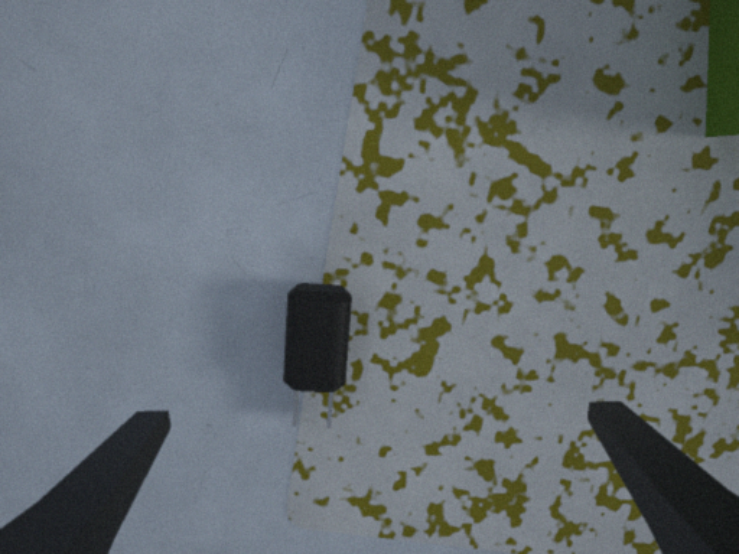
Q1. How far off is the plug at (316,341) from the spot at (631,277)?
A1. 4.8 inches.

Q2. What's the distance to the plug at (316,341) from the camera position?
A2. 7.5 inches.

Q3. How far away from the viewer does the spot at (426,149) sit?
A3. 7.7 inches.

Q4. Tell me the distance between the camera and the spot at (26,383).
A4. 8.1 inches.

